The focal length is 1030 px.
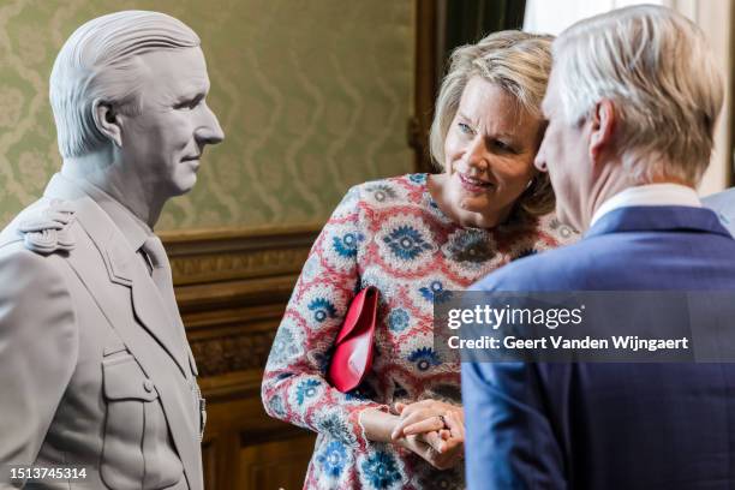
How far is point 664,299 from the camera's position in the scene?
44.4 inches

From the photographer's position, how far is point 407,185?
2031 millimetres

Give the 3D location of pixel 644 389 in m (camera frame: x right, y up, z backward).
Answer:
(0.30, -0.16, -1.10)

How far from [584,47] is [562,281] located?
28 centimetres

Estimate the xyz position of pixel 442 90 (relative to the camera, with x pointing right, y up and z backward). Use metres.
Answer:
(0.15, 0.30, -2.02)

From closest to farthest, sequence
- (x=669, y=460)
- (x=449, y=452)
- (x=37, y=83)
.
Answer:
(x=669, y=460), (x=449, y=452), (x=37, y=83)

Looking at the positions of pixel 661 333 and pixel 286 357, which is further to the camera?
pixel 286 357

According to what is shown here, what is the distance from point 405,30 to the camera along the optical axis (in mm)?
3803

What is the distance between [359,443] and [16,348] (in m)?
0.85

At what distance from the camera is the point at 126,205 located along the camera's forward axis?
1277mm

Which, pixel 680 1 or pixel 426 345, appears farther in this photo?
pixel 680 1

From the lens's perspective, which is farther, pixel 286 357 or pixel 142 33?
pixel 286 357

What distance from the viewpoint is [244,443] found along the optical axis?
3318 millimetres

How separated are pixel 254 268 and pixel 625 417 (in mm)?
2407

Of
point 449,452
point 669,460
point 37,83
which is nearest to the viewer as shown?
point 669,460

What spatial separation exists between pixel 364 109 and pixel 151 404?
2610 mm

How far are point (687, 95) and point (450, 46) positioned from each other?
2.73m

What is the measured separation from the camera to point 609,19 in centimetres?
118

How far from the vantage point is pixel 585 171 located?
47.2 inches

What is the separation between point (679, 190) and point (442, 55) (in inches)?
107

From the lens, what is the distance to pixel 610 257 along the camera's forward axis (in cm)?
113

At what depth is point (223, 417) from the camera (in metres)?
3.27

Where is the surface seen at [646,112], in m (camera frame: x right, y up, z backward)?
(0.31, 0.15, -1.14)
